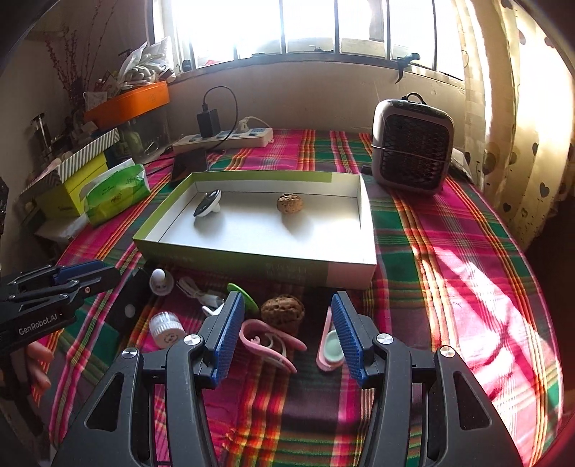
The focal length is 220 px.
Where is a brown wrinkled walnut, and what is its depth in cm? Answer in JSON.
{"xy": [290, 203], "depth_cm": 24.4}
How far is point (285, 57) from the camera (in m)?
0.428
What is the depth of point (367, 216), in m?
0.200
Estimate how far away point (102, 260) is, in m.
0.228
